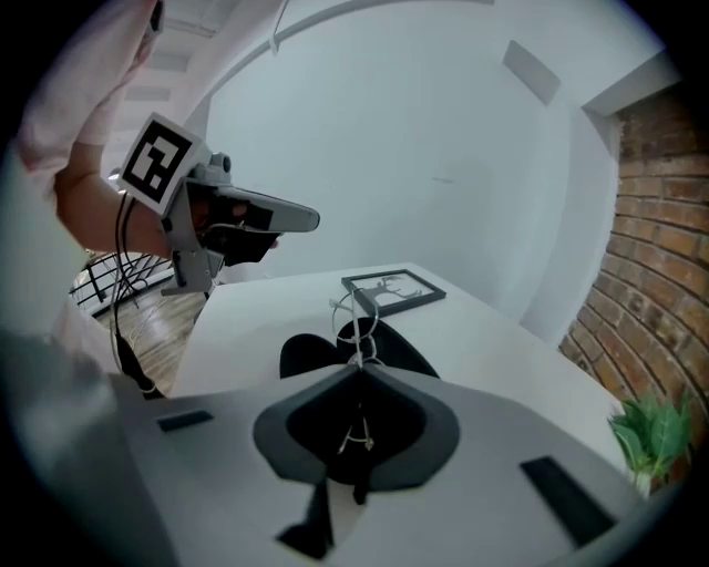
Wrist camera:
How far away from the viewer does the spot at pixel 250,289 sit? 33.9cm
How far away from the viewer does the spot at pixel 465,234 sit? 52.7cm
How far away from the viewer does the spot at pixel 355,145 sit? 56.5cm
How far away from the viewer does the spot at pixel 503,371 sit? 18.4cm
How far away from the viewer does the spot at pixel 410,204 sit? 57.2cm
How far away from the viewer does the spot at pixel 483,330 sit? 26.8cm
